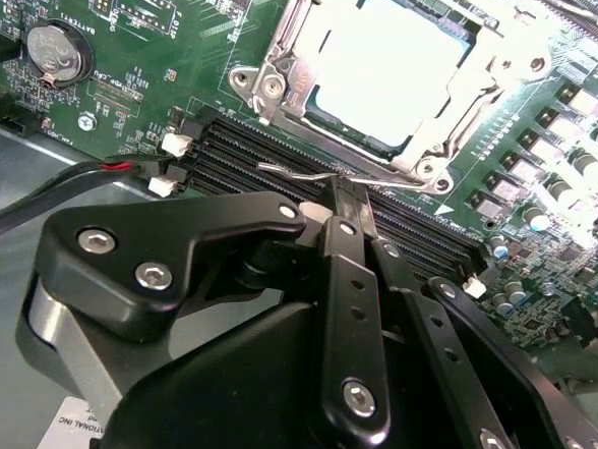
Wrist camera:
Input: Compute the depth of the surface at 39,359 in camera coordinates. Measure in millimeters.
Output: 78 millimeters.
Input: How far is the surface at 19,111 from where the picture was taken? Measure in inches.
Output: 6.6 inches.
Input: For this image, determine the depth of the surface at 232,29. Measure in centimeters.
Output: 14.7 centimeters.
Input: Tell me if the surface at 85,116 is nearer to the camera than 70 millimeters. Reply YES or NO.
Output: NO.
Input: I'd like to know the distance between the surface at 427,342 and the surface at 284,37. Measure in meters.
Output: 0.112 meters.
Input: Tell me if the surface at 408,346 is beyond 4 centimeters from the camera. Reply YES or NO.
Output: YES.
